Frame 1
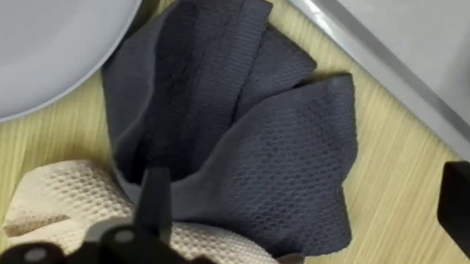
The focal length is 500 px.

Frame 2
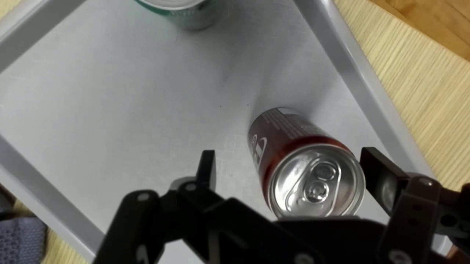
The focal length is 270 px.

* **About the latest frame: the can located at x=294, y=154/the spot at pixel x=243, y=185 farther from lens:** The spot at pixel x=243, y=185
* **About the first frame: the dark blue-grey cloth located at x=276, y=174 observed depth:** 32.4 centimeters
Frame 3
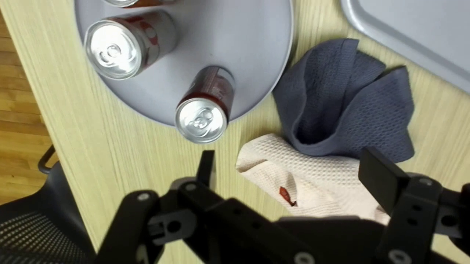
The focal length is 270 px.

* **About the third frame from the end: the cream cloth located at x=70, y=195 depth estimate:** 30.8 centimeters
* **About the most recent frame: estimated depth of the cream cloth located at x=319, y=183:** 34.1 centimeters
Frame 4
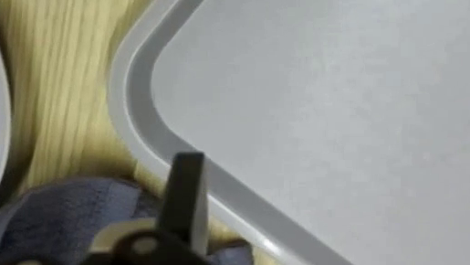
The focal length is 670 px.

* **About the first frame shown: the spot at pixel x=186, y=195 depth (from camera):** 28.6 centimeters
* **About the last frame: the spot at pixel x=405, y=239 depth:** 39.5 centimeters
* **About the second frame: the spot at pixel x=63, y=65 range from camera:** 21.9 centimeters
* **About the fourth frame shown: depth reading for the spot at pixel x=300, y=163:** 37.5 centimeters
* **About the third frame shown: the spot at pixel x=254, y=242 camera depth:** 7.6 centimeters
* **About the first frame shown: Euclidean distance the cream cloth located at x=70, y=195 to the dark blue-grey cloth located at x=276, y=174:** 13.0 centimeters
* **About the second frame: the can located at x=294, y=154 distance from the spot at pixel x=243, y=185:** 12.4 centimeters
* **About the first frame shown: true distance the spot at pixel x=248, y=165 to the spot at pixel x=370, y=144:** 9.7 centimeters
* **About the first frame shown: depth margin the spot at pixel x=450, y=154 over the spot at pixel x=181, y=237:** 6.2 centimeters
